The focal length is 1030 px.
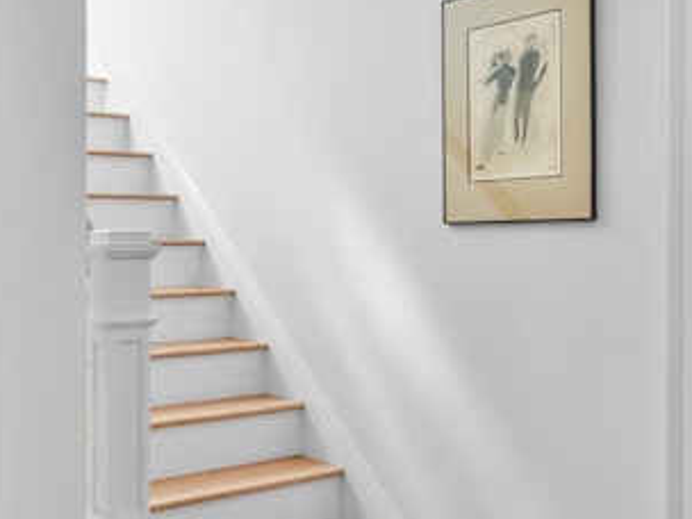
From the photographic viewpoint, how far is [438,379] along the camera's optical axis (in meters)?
3.22

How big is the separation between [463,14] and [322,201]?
0.89m

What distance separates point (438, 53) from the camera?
3.18 meters

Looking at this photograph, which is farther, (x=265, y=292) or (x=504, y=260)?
(x=265, y=292)

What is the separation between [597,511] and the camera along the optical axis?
276cm

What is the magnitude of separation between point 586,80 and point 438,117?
1.93 feet

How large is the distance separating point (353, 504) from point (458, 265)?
939mm

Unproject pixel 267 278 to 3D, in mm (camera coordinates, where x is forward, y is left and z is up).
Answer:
(3899, 296, -72)

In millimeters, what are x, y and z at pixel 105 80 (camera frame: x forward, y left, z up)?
(4894, 1141, 850)

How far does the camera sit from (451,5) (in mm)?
3101

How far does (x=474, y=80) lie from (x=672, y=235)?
2.65ft

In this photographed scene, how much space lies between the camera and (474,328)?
10.2 ft

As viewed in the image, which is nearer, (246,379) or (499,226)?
(499,226)

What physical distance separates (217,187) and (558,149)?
1731mm

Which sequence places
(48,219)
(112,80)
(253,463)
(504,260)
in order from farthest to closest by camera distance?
(112,80)
(253,463)
(504,260)
(48,219)

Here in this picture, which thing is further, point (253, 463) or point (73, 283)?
point (253, 463)

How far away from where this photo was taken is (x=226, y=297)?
402cm

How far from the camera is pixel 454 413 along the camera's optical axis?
3175 millimetres

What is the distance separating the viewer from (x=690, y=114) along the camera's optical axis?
2490mm

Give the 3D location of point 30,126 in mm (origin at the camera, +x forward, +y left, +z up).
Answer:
(2478, 758, 321)

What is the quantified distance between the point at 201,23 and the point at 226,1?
0.20 meters

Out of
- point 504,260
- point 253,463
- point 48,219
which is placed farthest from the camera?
point 253,463

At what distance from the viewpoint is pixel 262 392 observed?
3.87 metres
